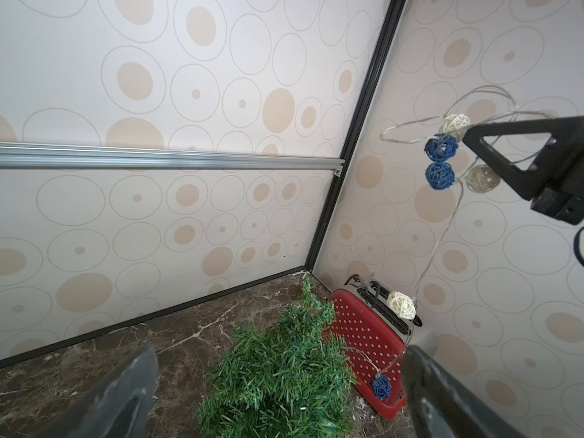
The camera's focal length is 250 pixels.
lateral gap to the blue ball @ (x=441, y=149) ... Right 17.1 cm.
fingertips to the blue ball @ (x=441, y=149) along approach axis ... 19.9 cm.
